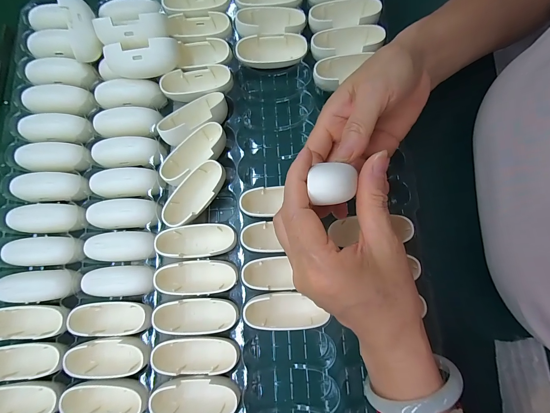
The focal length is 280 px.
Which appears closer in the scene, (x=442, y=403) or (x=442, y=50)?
(x=442, y=403)

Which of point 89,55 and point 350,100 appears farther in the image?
point 89,55

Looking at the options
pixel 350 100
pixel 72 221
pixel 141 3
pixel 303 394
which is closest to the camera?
pixel 350 100

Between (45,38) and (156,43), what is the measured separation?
137 mm

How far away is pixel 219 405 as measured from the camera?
0.741 ft

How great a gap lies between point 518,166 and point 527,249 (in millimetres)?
61

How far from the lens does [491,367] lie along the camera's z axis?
23.9 cm

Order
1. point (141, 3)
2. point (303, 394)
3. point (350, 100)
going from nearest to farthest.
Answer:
point (350, 100), point (303, 394), point (141, 3)

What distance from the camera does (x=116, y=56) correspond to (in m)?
0.260

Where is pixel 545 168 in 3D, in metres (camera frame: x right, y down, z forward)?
(0.182, -0.026, 0.190)

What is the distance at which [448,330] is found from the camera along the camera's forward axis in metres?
0.268

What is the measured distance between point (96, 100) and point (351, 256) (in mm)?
293

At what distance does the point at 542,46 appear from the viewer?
0.670 feet

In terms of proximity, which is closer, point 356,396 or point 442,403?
point 442,403

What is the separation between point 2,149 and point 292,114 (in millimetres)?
288

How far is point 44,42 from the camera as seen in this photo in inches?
11.57

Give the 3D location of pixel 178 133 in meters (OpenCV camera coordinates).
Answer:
(-0.087, -0.066, 0.255)

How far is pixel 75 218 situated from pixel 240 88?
8.11 inches

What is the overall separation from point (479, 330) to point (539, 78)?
21.2 centimetres

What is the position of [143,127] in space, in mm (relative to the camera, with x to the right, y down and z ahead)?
(-130, -79, 279)

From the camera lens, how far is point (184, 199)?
0.861 ft

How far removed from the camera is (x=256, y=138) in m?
0.287

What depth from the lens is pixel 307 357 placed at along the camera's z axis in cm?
24.3
